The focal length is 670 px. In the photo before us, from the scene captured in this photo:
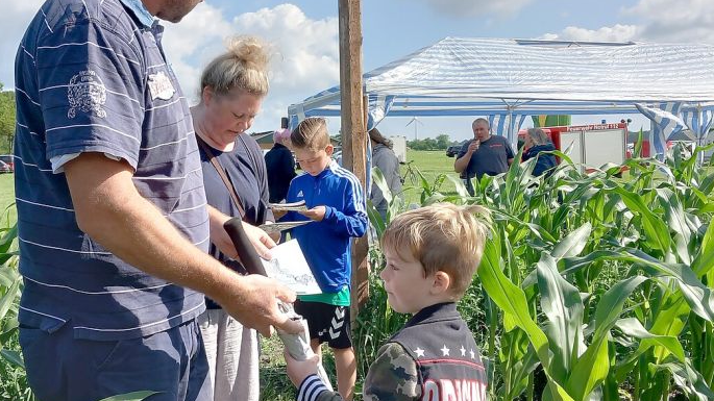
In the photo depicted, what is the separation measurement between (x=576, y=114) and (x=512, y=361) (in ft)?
47.3

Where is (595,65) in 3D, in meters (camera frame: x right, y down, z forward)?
(5.04, -2.88, 14.71)

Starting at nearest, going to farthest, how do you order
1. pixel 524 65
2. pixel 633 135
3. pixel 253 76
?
pixel 253 76 → pixel 524 65 → pixel 633 135

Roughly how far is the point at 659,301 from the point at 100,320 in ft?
5.40

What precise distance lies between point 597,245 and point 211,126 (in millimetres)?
1692

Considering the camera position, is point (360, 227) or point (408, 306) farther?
point (360, 227)

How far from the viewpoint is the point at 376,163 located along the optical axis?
6.35 metres

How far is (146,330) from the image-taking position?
51.5 inches

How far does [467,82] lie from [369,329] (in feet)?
28.3

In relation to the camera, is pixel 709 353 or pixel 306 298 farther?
pixel 306 298

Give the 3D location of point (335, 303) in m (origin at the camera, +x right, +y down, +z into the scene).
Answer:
(-0.11, 0.50, 3.24)

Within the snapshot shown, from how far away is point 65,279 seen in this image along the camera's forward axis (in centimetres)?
125

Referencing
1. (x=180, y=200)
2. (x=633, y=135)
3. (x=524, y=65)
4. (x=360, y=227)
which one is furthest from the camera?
(x=633, y=135)

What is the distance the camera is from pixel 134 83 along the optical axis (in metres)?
1.25

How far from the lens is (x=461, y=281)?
1698mm

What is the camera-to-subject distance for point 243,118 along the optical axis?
7.18ft

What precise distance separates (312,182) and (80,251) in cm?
216

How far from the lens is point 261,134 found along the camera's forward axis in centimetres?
2138

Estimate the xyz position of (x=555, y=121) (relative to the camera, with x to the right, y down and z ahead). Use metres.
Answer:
(6.26, -2.52, 21.91)

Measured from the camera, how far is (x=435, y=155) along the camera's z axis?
72.1 metres

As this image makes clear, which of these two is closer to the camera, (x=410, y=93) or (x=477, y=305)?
(x=477, y=305)

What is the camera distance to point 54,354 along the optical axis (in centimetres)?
127

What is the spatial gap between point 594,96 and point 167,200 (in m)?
12.4
